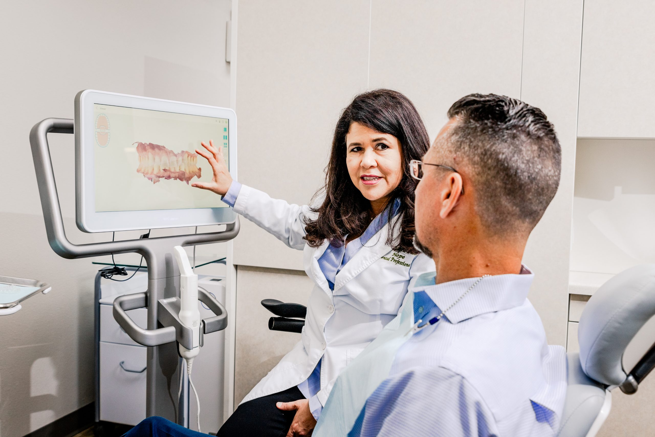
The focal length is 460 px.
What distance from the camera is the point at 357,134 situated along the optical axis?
132cm

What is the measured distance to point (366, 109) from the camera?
4.30ft

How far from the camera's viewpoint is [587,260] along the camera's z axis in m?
2.14

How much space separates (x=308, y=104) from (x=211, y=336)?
3.73 feet

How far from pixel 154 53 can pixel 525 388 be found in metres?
2.46

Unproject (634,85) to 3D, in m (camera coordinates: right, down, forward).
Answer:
(1.16, -0.50, 1.75)

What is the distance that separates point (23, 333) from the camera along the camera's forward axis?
1922mm

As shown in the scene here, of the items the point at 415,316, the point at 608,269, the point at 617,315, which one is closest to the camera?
the point at 617,315

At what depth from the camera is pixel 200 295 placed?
1425 millimetres

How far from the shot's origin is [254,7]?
6.72 ft

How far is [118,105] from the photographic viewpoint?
3.98 feet

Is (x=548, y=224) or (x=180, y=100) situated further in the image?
(x=180, y=100)

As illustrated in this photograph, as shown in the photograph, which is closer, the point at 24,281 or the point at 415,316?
the point at 415,316

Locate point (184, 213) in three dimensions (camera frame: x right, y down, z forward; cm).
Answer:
(-43, -1, 138)

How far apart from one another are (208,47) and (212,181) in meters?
1.66

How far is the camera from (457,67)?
1.87 metres

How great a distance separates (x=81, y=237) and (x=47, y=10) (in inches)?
38.4

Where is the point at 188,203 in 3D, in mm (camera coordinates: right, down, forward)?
(-420, -46, 1399)

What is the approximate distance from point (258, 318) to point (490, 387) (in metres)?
1.67

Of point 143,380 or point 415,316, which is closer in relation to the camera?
point 415,316

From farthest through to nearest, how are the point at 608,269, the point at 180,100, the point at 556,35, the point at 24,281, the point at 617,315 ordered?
the point at 180,100 > the point at 608,269 > the point at 556,35 > the point at 24,281 > the point at 617,315

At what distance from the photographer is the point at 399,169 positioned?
1.32 m

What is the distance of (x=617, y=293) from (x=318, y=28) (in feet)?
5.53
